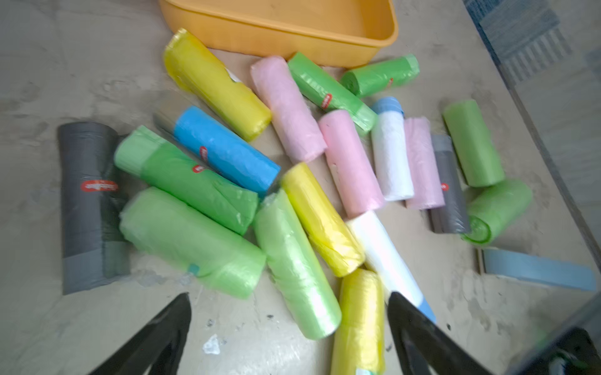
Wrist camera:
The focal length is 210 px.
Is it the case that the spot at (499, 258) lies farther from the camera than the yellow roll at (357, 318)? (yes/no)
yes
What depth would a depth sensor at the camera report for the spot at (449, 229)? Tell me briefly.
The spot at (449, 229) sits 30.2 centimetres from the camera.
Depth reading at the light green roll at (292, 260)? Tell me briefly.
The distance from the camera to the light green roll at (292, 260) is 21.3 centimetres.
